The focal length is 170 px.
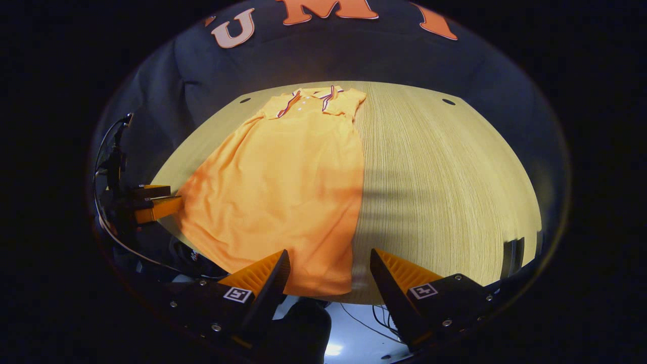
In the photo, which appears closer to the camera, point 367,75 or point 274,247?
point 274,247

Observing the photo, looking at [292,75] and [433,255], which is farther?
[292,75]

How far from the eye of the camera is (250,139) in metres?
0.304

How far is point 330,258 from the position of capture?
15.1cm

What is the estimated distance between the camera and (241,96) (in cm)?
63.6

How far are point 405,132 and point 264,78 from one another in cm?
70.4

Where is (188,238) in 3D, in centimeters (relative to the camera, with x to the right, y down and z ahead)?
(-20.4, 8.9, 17.2)

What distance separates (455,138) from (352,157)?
9.94 inches

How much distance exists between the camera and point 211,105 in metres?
0.625

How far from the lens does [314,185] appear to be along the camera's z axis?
212 millimetres

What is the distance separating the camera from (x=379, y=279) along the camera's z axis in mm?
107

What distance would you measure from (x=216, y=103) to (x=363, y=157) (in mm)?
875

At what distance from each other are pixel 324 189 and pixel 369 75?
0.623 m

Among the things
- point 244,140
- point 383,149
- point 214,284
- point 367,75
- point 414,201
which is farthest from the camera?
point 367,75

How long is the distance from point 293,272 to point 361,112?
37.1cm

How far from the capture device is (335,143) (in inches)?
10.27

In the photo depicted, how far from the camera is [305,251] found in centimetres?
15.8

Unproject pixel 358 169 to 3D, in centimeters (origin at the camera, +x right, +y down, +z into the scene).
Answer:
(4.8, -2.7, 22.2)

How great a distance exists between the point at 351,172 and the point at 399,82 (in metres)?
0.610

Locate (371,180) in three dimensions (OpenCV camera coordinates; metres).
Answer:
(0.062, -0.009, 0.211)

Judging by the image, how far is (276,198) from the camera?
0.206m

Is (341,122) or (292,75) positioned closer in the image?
(341,122)

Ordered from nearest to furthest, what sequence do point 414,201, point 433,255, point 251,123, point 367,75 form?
1. point 433,255
2. point 414,201
3. point 251,123
4. point 367,75
